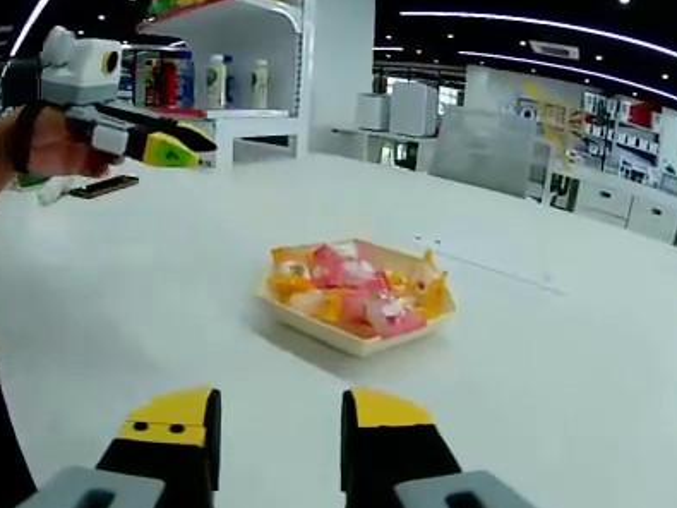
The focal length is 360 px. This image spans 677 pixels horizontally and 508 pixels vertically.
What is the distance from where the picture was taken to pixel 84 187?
2.184 feet

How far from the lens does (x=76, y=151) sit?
276 millimetres

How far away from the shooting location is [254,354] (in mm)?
302

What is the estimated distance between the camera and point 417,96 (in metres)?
2.406

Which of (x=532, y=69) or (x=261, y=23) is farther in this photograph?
(x=532, y=69)

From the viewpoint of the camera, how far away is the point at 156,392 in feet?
0.780

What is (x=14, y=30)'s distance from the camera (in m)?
3.248

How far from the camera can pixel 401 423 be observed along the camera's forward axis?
90 millimetres

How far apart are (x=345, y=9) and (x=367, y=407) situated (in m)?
3.554

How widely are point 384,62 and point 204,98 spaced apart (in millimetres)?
4934

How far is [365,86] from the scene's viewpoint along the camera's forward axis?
3380mm

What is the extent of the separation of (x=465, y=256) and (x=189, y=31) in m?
1.323

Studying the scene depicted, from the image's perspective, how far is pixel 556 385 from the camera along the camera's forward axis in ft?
0.932

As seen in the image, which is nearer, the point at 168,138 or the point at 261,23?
the point at 168,138

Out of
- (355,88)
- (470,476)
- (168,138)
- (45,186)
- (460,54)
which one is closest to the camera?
(470,476)

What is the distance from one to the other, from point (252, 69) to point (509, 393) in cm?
120.4

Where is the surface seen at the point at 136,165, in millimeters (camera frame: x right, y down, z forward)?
(-617, -266, 963)

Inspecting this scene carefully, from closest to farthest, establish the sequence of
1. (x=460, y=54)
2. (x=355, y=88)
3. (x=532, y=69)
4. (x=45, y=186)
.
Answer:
(x=45, y=186)
(x=355, y=88)
(x=460, y=54)
(x=532, y=69)

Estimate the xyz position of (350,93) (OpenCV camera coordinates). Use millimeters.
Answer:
(150, -1504, 3193)

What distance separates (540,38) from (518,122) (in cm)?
534.2

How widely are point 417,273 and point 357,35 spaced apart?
3.391 meters

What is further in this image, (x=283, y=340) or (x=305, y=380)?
(x=283, y=340)

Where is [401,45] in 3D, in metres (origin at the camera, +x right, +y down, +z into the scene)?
(1.120, -3.223, 4.986)
